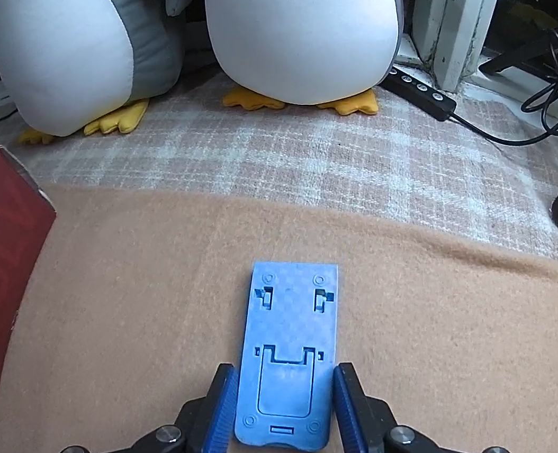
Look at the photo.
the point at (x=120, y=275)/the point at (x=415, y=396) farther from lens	point at (x=120, y=275)
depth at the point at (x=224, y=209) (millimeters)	172
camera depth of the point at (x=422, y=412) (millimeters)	109
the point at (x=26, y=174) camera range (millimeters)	153
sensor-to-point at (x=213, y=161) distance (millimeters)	195
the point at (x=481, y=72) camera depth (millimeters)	228
